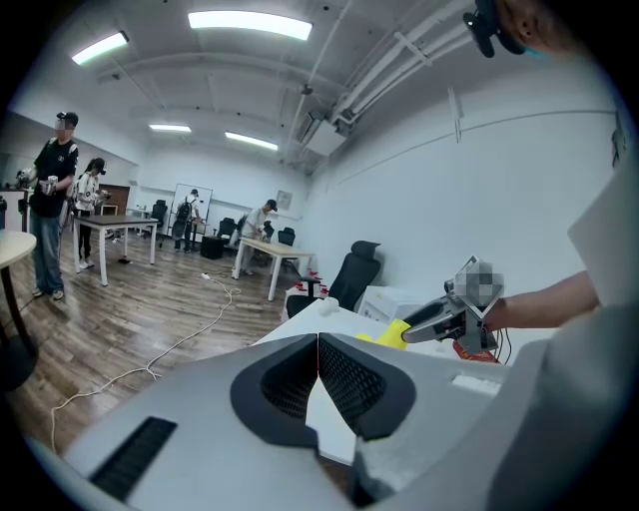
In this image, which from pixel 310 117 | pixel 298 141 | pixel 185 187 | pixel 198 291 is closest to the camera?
pixel 198 291

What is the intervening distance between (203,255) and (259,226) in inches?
70.64

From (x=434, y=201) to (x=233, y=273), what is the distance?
10.083 feet

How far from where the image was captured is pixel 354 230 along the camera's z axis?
188.4 centimetres

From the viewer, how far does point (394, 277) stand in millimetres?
1186

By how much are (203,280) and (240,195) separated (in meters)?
3.098

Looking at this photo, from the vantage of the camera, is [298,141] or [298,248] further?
[298,248]

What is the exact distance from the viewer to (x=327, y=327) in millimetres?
540

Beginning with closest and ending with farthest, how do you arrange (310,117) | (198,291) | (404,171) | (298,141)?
(404,171) → (198,291) → (310,117) → (298,141)

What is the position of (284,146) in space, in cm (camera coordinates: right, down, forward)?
(-93.6, -307.4, 353.5)

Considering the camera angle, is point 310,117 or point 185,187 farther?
point 185,187

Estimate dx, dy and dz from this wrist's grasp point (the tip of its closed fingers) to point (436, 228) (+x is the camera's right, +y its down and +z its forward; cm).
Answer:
(83.0, -27.0, 79.4)

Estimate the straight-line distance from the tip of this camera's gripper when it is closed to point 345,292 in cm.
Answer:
128.8

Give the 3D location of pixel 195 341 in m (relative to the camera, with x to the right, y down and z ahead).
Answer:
(-1.057, 0.717, 0.991)

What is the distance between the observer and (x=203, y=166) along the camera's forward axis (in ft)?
11.420

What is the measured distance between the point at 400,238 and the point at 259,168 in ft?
15.271

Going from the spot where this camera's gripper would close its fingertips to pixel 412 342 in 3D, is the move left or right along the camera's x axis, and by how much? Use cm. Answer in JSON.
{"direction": "right", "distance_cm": 16.3}

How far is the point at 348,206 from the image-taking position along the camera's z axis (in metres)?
2.136

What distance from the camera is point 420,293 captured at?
940 mm

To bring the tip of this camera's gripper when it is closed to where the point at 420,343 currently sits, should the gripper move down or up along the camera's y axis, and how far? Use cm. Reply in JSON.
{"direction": "down", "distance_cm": 31.3}

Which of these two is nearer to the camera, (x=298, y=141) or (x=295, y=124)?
(x=295, y=124)

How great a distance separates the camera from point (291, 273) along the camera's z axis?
12.521 ft

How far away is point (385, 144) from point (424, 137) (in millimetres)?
623

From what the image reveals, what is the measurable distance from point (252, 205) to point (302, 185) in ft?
5.660

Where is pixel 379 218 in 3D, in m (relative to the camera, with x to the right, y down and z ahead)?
(0.640, -0.422, 1.486)

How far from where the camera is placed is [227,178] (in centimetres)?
383.7

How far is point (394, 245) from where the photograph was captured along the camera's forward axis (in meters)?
1.252
